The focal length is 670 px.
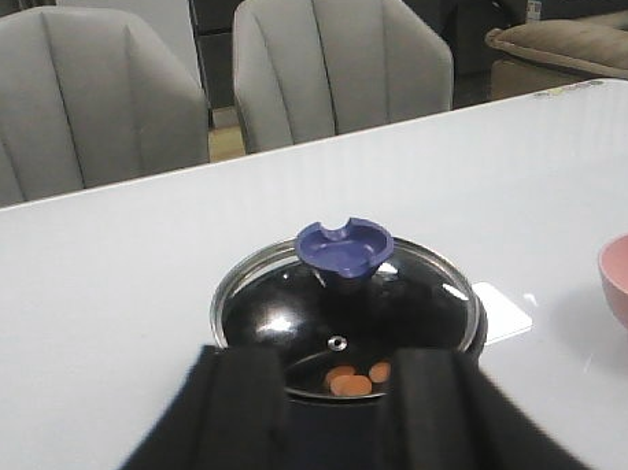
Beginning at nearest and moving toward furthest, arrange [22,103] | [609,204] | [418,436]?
[418,436], [609,204], [22,103]

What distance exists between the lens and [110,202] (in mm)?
850

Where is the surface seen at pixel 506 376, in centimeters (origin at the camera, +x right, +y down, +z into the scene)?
(14.2, 10.4, 49.5)

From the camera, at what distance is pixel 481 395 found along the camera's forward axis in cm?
10.3

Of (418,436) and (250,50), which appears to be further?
(250,50)

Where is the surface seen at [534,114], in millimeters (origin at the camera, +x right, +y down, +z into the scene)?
(334, -183, 1017)

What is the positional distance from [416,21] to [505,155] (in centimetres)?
63.4

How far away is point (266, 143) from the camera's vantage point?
1.333 meters

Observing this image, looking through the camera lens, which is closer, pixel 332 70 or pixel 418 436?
pixel 418 436

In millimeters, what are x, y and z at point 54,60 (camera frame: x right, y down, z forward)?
(-497, -333, 1307)

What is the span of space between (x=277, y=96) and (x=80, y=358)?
0.904 m

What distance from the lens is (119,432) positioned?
48.0 cm

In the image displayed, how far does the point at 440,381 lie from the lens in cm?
10.8

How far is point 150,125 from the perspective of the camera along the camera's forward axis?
1.320 metres

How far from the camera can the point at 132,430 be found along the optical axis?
0.480 metres

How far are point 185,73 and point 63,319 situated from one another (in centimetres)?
78.4

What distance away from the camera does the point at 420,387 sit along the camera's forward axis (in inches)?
4.17

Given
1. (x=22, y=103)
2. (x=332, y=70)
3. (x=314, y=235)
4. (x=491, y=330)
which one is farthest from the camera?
(x=332, y=70)

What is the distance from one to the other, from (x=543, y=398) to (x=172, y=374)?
11.02 inches

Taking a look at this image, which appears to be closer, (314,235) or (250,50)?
(314,235)

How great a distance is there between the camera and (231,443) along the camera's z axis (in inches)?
3.58

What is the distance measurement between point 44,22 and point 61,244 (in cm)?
72.2

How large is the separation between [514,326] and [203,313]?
270 mm
